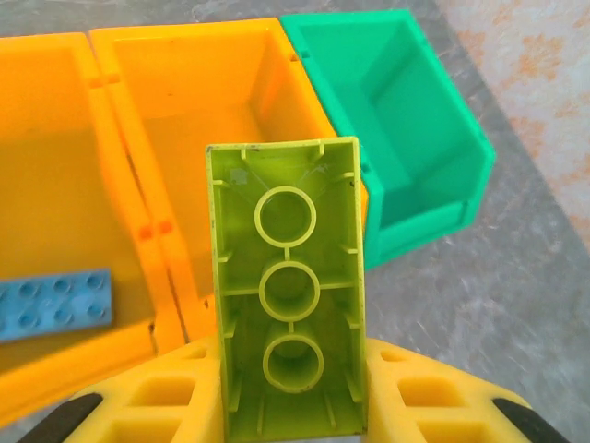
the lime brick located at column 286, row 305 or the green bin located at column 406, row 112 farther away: green bin
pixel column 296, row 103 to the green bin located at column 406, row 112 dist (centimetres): 12
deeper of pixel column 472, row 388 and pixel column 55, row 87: pixel column 55, row 87
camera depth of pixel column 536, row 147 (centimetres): 45
